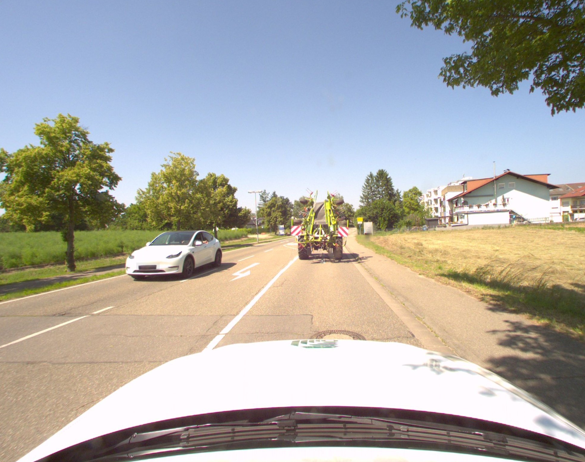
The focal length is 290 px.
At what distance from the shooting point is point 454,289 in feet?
21.2

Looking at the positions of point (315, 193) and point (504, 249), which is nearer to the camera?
point (315, 193)

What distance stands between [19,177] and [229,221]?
70.3 feet

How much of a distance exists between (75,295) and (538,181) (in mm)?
59721

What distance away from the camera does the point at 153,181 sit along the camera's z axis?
24.6 meters

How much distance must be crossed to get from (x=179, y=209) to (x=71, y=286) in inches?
584

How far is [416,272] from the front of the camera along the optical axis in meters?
9.35

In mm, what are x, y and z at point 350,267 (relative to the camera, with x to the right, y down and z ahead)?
(2386, 1458, 11552)

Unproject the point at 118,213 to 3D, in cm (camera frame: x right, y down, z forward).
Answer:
(-925, -96, 1621)

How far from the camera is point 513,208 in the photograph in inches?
1848

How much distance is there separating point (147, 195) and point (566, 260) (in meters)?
29.6

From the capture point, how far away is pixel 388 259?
1343 centimetres

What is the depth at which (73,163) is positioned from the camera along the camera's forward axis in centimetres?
1630

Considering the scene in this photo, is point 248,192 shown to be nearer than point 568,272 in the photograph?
No

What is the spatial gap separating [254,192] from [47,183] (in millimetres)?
21511

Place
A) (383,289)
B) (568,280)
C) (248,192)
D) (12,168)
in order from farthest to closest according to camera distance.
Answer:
(248,192) → (12,168) → (568,280) → (383,289)

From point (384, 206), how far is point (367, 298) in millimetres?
48536

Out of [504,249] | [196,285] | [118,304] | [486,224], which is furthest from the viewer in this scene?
[486,224]

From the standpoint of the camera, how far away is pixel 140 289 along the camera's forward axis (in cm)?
851

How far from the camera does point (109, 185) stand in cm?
1752

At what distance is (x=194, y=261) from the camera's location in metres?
10.6

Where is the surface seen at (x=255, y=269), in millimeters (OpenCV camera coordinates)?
(-1430, 1528, 11804)

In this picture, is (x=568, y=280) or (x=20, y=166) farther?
(x=20, y=166)
